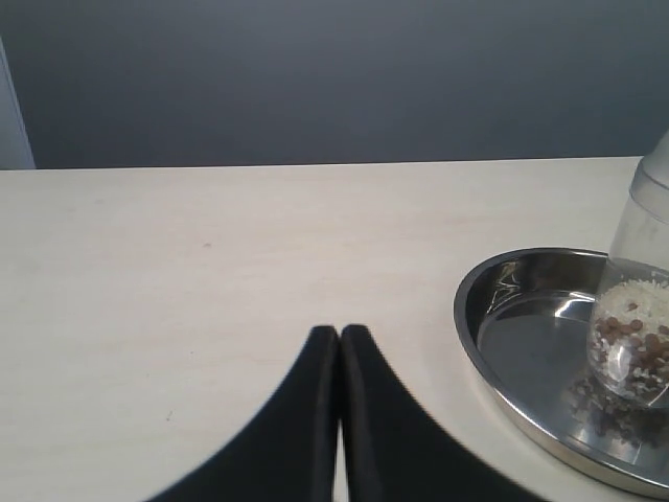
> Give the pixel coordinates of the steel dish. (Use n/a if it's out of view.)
(502,357)
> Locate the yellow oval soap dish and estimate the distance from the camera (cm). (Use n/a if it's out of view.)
n/a
